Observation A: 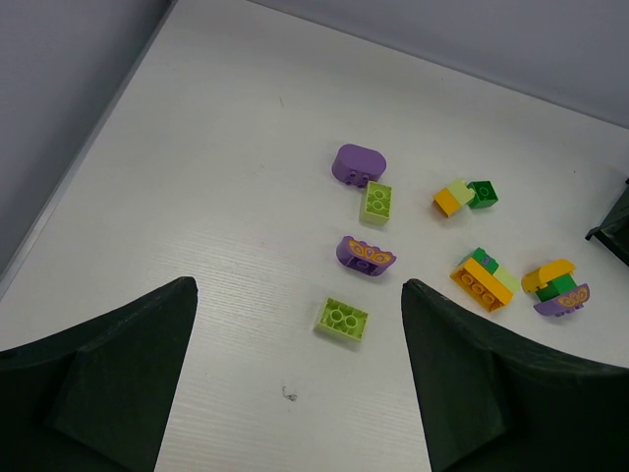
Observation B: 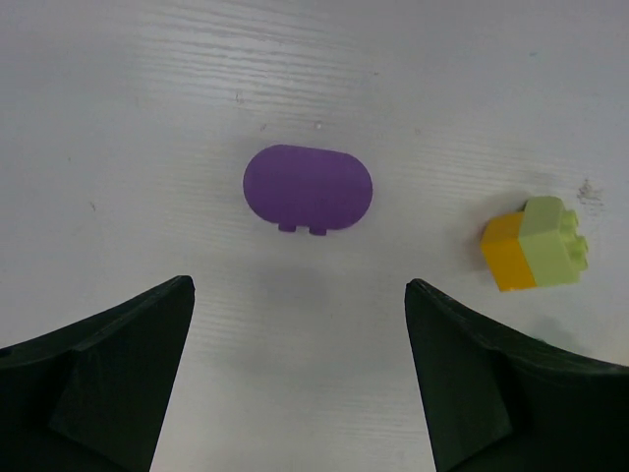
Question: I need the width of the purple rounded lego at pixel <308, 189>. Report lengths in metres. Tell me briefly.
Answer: About 0.037m.

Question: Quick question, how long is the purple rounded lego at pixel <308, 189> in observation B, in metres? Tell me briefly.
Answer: 0.061m, roughly.

